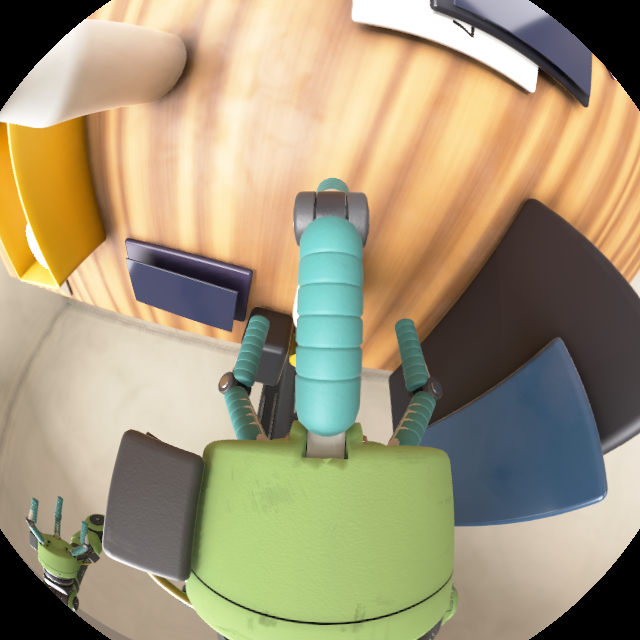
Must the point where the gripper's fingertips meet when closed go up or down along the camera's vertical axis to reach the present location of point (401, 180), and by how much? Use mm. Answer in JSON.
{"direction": "up", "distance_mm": 87}

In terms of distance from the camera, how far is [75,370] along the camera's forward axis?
1.10 m

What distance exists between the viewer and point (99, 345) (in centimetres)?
132.4

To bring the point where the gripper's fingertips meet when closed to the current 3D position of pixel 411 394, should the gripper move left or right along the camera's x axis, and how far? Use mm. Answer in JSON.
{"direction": "right", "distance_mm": 45}

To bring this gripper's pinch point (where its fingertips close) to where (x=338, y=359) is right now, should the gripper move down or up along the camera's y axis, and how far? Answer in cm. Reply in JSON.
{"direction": "down", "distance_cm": 2.5}

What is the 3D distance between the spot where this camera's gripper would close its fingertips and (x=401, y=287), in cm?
11.8

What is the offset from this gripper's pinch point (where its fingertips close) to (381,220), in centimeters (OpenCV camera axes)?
(4.3, -6.3, 3.9)

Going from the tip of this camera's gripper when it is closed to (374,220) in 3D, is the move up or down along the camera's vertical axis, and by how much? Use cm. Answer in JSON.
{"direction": "up", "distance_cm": 6.3}

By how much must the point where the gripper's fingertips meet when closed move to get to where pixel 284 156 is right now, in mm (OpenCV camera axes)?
(-33, -101, 4)

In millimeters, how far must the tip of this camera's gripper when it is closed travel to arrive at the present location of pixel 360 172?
94

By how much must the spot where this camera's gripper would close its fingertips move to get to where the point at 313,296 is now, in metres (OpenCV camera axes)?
(-0.008, 0.013, -0.089)

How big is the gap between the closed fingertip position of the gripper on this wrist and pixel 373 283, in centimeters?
10.2

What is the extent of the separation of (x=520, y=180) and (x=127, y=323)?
7.772 ft

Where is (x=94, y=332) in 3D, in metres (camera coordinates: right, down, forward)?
(-2.041, 0.113, 1.369)

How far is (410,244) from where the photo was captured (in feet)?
0.60

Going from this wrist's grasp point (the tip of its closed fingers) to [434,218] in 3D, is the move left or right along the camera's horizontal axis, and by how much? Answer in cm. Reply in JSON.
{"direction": "right", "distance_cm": 8.8}

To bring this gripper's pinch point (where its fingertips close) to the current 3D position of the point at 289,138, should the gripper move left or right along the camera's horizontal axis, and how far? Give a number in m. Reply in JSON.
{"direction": "left", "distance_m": 0.029}

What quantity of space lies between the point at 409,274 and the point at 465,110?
15.9 cm

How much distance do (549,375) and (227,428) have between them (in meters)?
1.58

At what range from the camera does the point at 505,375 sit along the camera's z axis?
136 mm
